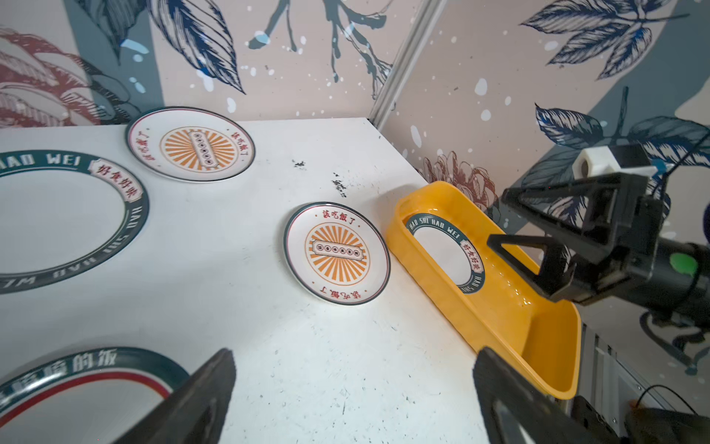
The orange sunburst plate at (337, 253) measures 18 cm across.
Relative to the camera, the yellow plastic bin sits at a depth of 48 cm.
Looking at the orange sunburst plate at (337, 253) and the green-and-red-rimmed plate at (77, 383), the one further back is the orange sunburst plate.
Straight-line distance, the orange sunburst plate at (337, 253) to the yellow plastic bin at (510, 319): 36 cm.
